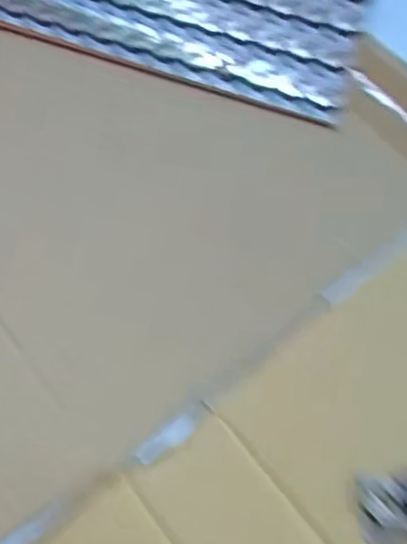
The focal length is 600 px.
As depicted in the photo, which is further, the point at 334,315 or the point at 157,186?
the point at 157,186

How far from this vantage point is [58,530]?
0.222m

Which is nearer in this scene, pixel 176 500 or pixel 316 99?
pixel 176 500

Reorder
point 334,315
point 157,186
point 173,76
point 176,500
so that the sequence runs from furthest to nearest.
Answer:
1. point 157,186
2. point 173,76
3. point 334,315
4. point 176,500

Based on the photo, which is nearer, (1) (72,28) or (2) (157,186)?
(1) (72,28)

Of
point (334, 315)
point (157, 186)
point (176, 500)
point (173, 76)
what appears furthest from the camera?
point (157, 186)

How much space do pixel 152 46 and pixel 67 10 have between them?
5.6 cm

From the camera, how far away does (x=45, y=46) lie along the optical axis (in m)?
0.326

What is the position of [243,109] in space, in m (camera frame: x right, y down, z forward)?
(0.022, -0.089, 0.328)

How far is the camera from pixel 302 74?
335 mm

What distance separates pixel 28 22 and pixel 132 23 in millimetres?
59

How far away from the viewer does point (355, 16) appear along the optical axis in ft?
1.182

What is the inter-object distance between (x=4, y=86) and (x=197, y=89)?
113mm

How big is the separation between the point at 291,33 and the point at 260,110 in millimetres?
57

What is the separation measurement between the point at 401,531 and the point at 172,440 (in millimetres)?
92

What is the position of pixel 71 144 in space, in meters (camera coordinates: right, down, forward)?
(-0.079, -0.076, 0.352)

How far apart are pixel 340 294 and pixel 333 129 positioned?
0.094 m

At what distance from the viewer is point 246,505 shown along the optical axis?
0.232m

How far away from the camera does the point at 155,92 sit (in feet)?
1.075

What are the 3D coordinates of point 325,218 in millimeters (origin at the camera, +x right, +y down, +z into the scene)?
(72, -32, 360)

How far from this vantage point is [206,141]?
13.33 inches

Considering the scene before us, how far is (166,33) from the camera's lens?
34.1 cm

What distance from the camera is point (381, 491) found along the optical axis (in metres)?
0.238
